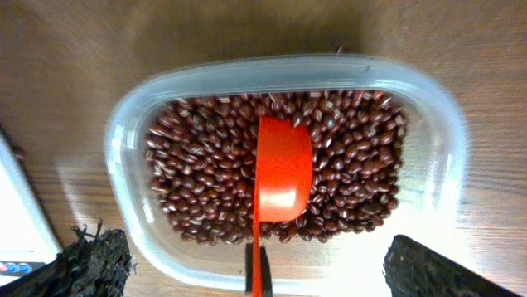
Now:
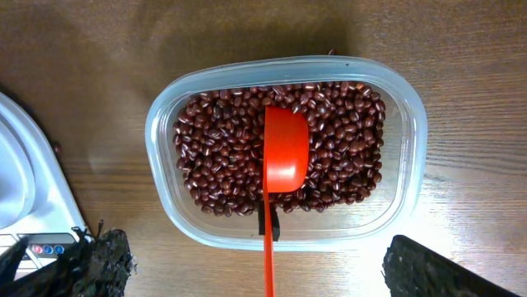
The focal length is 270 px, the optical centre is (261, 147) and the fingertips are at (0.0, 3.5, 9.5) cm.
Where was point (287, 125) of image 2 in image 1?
[285, 140]
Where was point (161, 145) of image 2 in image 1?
[129, 159]
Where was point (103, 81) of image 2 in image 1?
[70, 78]
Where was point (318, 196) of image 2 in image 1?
[321, 223]
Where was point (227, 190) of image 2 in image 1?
[212, 214]
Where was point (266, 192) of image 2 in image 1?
[256, 221]
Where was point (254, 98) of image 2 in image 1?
[245, 106]
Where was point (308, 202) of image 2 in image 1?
[309, 230]
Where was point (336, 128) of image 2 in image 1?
[346, 145]
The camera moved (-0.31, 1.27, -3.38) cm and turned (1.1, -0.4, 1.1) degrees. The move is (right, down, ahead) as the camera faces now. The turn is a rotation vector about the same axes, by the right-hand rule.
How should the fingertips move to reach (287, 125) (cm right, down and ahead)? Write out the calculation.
Match in image 1: (285, 140)
Lens distortion: small
With the camera's turn undone = (285, 140) rotated by (-1.1, 0.4, -1.1) degrees = (287, 145)
Parallax in y = 145 − 125 = 20 px
Pixels from centre = 145 − 147 = -2 px
Depth = (focal length × move down − pixels from centre × move ahead) / parallax = (270 × 1.27 − (-2) × (-3.38)) / 20 = (342.9 − 6.76) / 20 = 336.14 / 20 = 16.8 cm
Right of the camera = (x − centre x) × depth / focal length = (287 − 261) × 16.8 / 270 = 1.6 cm
Down from the camera = (y − centre y) × depth / focal length = (125 − 147) × 16.8 / 270 = -1.4 cm
From the fingertips = (right, down, depth) − fingertips = (1.6, -1.4, 16.8) − (0.0, 3.5, 9.5) = (1.6, -4.9, 7.3) cm
Would the fingertips close on that exact spot? no
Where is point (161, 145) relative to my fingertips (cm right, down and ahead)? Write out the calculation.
Match in image 1: (129, 159)
Lens distortion: small
With the camera's turn undone = (129, 159) rotated by (-1.1, 0.4, -1.1) degrees = (131, 167)
Parallax in x = 131 − 161 = -30 px
Pixels from centre = 131 − 261 = -130 px
Depth = (focal length × move right − pixels from centre × move ahead) / parallax = (270 × (-0.31) − (-130) × (-3.38)) / (-30) = (-83.7 − 439.4) / (-30) = -523.1 / (-30) = 17.4 cm
Right of the camera = (x − centre x) × depth / focal length = (161 − 261) × 17.4 / 270 = -6.4 cm
Down from the camera = (y − centre y) × depth / focal length = (145 − 147) × 17.4 / 270 = -0.1 cm
From the fingertips = (right, down, depth) − fingertips = (-6.4, -0.1, 17.4) − (0.0, 3.5, 9.5) = (-6.4, -3.6, 7.9) cm
Would the fingertips close on that exact spot? no
